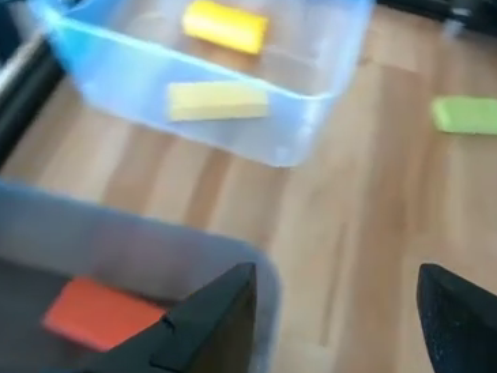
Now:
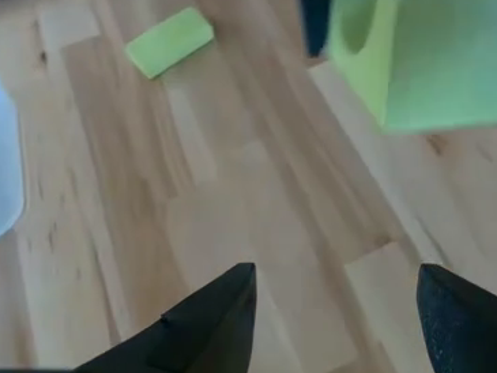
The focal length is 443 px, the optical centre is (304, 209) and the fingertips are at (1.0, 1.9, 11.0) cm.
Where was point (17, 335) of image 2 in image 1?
[260, 236]
